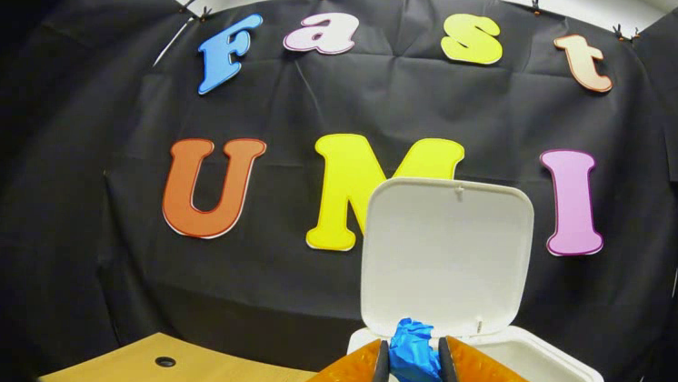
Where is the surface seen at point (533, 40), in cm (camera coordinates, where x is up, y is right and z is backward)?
(55.5, 54.4, -62.9)

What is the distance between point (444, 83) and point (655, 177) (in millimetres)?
663

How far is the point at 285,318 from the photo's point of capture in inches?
21.94

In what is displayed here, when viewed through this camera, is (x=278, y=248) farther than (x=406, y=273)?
Yes

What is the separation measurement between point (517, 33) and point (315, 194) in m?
0.808

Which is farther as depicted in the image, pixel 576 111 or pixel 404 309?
pixel 576 111

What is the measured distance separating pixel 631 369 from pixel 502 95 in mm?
963

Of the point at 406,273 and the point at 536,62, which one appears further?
the point at 536,62

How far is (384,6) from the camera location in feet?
2.404

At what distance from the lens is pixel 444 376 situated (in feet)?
0.299

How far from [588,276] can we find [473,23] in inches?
34.31

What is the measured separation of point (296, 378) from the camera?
0.490 meters

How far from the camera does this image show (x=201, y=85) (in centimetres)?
76.8

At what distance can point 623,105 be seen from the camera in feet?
1.631

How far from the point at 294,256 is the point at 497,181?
1.592 ft

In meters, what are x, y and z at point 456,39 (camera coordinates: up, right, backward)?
(0.498, 0.294, -0.670)

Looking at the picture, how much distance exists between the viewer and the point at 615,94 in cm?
51.5

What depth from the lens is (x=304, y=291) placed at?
1.894 feet

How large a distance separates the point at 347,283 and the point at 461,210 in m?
0.373

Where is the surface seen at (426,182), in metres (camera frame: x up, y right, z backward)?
(0.010, 0.087, -0.280)

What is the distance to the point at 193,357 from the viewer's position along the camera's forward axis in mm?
511
